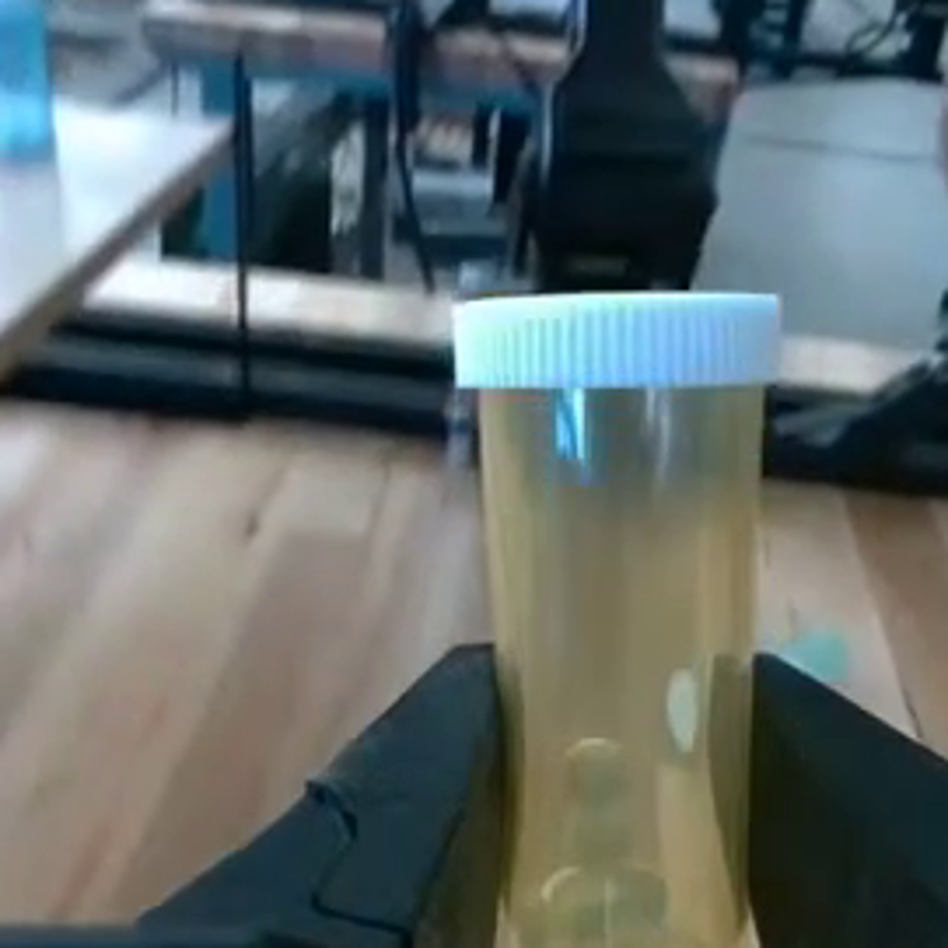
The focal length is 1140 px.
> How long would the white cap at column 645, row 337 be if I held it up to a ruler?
27 mm
